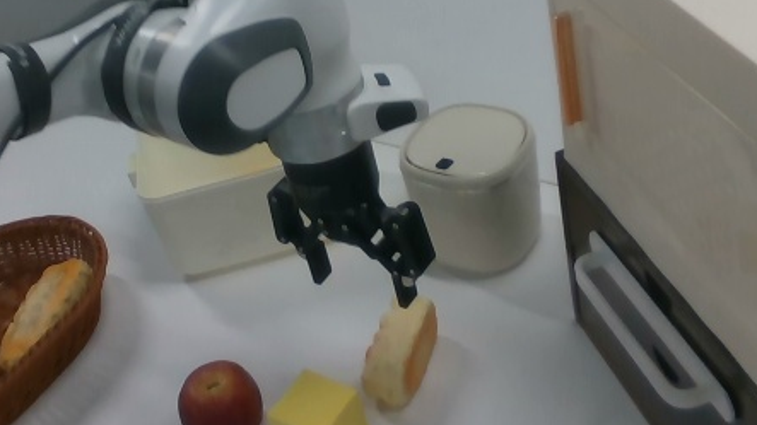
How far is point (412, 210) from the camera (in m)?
0.832
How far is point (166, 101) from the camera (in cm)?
69.0
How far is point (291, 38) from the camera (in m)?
0.713
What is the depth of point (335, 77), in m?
0.770
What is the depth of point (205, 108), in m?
0.684
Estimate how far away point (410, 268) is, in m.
0.844
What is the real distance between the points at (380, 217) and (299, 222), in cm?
11.2
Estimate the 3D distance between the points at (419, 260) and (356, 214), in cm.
6.4
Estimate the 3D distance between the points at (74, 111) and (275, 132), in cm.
15.1
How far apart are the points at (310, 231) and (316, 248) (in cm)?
4.6
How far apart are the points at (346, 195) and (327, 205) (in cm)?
1.7
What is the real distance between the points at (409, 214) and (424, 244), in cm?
3.6
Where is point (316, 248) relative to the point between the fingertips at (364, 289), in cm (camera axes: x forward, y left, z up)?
0.9, 4.2, 3.5
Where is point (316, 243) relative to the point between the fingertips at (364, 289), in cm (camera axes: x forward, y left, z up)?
1.0, 4.2, 4.0
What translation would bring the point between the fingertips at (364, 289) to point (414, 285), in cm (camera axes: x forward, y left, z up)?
-4.4, -3.9, 1.0
